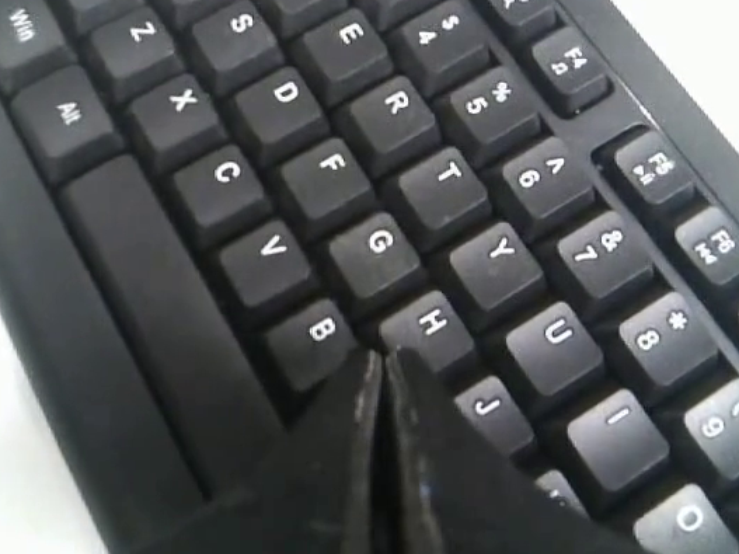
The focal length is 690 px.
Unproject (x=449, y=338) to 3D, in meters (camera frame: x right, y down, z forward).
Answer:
(0.015, 0.011, 0.128)

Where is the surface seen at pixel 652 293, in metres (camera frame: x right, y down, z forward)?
(0.054, 0.003, 0.132)

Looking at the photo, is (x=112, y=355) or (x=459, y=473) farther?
(x=112, y=355)

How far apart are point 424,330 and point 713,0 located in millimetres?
110

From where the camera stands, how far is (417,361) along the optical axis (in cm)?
11.1

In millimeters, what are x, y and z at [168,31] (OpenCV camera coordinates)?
(-43, -53, 147)

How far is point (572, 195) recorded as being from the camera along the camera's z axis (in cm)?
13.4

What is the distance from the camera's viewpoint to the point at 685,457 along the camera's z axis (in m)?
0.124

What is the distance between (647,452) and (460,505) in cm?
6.7

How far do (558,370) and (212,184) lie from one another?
0.245 feet

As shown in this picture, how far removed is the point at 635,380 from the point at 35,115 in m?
0.128

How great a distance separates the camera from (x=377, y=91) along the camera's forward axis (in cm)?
14.0

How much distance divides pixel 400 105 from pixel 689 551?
0.314ft

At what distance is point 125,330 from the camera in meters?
0.133

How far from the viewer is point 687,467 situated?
12.4cm

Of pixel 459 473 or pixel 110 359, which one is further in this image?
pixel 110 359

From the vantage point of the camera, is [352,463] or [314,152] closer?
[352,463]

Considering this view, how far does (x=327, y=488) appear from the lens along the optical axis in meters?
0.073

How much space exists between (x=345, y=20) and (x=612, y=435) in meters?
0.097

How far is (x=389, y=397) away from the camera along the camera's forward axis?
0.325 ft

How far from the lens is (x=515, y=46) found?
14.4cm
